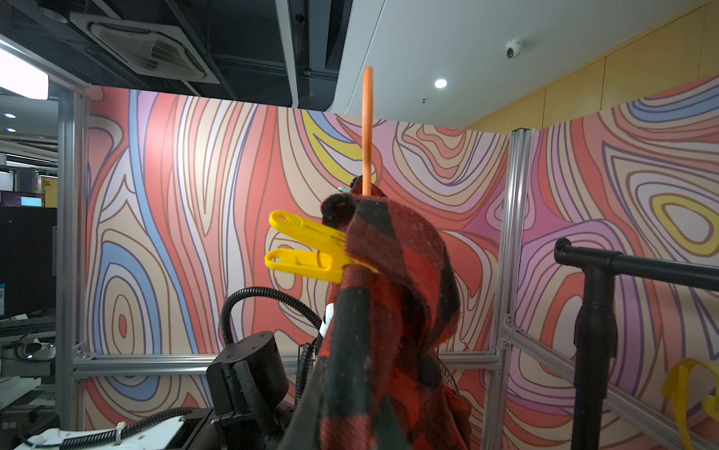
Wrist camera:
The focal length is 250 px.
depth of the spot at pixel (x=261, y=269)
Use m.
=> 0.600 m.
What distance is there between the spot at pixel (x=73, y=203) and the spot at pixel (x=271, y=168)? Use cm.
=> 40.5 cm.
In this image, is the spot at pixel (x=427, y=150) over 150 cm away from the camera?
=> No.
